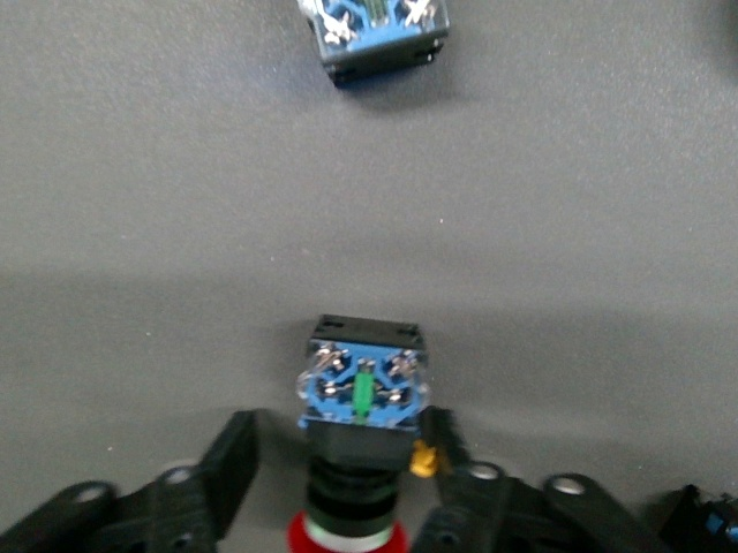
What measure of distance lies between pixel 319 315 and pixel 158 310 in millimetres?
56

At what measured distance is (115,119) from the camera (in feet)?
0.46

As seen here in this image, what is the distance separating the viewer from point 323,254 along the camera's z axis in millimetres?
147

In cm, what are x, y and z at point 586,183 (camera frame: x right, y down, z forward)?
(6.8, -3.1, 14.1)

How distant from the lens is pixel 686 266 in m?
0.14

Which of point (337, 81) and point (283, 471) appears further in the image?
point (283, 471)

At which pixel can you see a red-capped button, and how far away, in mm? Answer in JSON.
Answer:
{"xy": [363, 385], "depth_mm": 124}

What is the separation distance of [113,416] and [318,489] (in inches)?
3.29

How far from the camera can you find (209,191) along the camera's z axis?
0.14m

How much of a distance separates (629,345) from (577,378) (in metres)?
0.02

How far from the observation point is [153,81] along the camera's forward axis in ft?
0.45

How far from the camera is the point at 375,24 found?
0.11 m

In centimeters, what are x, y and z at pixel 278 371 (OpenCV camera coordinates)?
(-3.3, 3.1, 15.6)

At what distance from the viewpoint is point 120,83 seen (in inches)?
5.46

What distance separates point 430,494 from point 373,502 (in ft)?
0.13

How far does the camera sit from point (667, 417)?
0.510ft

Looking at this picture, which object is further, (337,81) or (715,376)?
(715,376)
